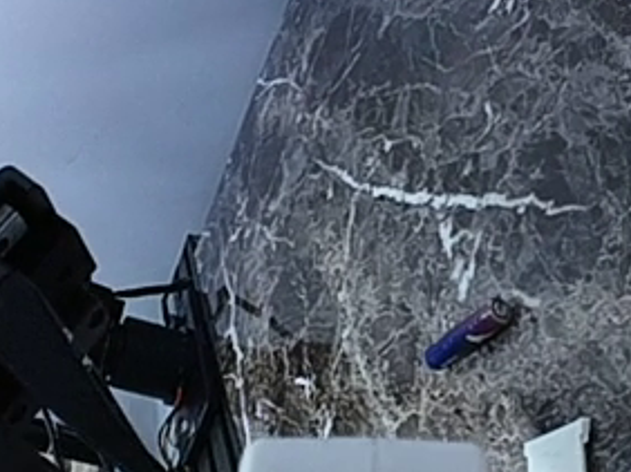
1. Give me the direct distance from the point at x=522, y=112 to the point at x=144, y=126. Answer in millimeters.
approx. 545 millimeters
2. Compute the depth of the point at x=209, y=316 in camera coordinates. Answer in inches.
approx. 25.8 inches
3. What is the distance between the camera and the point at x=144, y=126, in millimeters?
approx. 764 millimeters
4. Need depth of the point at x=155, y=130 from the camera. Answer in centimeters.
approx. 76.9 centimeters
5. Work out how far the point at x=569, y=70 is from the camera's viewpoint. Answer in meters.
approx. 0.262 meters
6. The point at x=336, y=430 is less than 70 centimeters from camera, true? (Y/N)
Y
